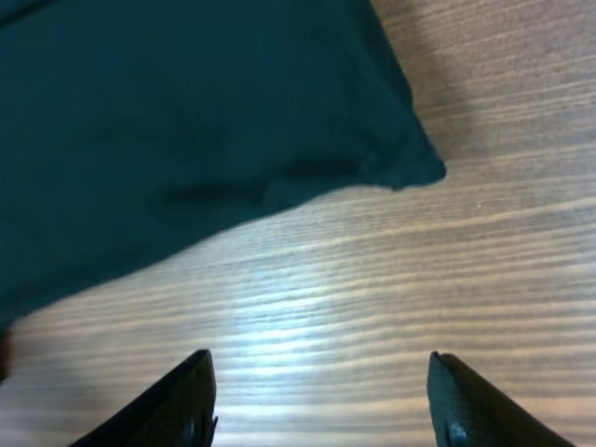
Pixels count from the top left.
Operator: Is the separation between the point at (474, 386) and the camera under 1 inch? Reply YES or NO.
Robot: NO.
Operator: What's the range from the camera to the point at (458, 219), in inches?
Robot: 7.4
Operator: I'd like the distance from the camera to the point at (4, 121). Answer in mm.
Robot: 258
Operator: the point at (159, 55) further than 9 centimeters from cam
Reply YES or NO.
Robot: YES.
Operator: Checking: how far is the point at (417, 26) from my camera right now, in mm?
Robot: 168
